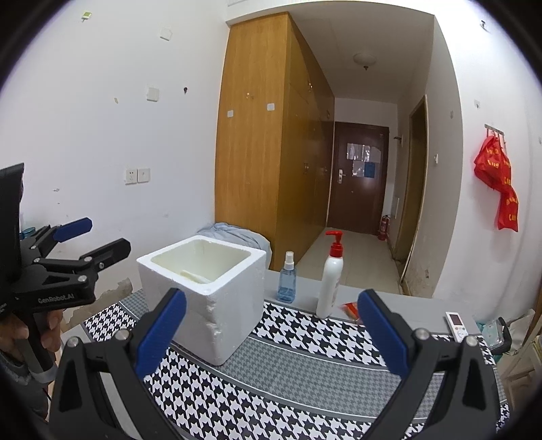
Camera distance of pixel 106,166?
(1) 44.1 centimetres
(2) 149.5 centimetres
(3) 275.2 centimetres
(4) 81.2 centimetres
4

How far away from the viewer does pixel 213,397 sit?
(1) 49.5 centimetres
(2) 22.8 centimetres
(3) 10.5 centimetres
(4) 107.3 centimetres
2

Is pixel 430,230 or pixel 360,152 the nearer one?
(1) pixel 360,152
(2) pixel 430,230
2

So how far away from us is pixel 241,332 in this picture?
(1) 23.2 centimetres
(2) 34.2 centimetres
2

does pixel 386,262 sit closer to the lens than pixel 283,279 does
(1) No
(2) Yes
1

